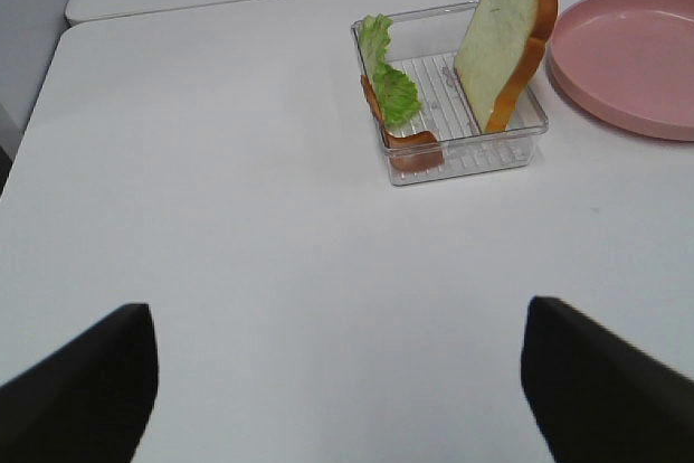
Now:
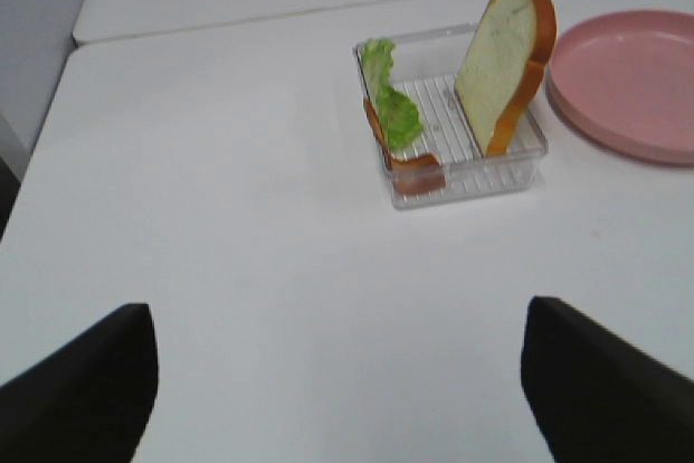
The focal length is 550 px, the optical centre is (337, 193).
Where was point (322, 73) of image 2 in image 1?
[319, 52]
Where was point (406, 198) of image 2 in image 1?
[404, 175]
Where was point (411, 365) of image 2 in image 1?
[409, 342]
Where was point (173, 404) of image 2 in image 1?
[169, 381]
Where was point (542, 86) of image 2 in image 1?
[543, 63]
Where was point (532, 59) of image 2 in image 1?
[533, 36]
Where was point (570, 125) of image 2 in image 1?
[570, 103]
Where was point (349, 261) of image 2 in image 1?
[346, 239]
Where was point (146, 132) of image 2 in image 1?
[141, 111]
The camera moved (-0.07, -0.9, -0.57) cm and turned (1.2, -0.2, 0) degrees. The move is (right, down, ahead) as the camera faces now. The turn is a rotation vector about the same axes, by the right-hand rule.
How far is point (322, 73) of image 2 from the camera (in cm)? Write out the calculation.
Match in image 1: (319, 52)
Lens distortion: small
With the camera's turn undone = (319, 52) rotated by (-1.2, 0.2, 0) degrees = (321, 64)
Parallax in y = 64 - 73 = -9 px, too small to triangulate
Estimated depth ≈ 61.8 cm
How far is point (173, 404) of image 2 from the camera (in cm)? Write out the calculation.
Match in image 1: (169, 381)
Lens distortion: small
With the camera's turn undone = (169, 381) rotated by (-1.2, 0.2, 0) degrees = (170, 394)
Parallax in y = 394 - 404 = -10 px
Pixels from centre = 394 - 193 = 201 px
Depth = (focal length * move down - pixels from centre * move ahead) / parallax = (550 * (-0.9) - 201 * (-0.57)) / (-10) = (-495 - (-114.57)) / (-10) = -380.43 / (-10) = 38.0 cm
